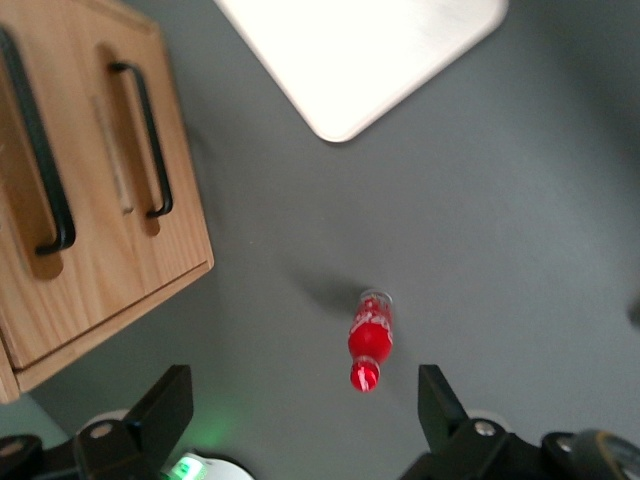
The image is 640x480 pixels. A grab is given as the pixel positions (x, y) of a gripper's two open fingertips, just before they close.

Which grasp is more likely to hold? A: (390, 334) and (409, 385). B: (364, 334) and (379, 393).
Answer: B

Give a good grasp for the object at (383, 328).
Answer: [[339, 356], [394, 365]]

